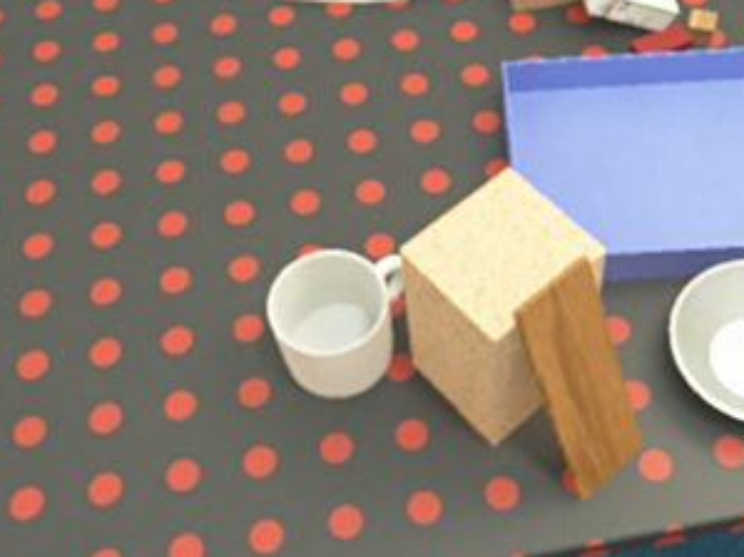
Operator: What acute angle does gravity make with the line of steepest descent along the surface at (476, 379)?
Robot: 0 degrees
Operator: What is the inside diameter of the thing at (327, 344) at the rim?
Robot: 7.6 cm
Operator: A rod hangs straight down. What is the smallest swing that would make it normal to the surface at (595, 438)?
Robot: 67 degrees
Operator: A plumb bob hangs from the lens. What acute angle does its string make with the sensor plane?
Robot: 58 degrees
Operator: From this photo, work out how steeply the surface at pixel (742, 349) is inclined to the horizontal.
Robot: 0 degrees
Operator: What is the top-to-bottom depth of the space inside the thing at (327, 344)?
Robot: 6.6 cm
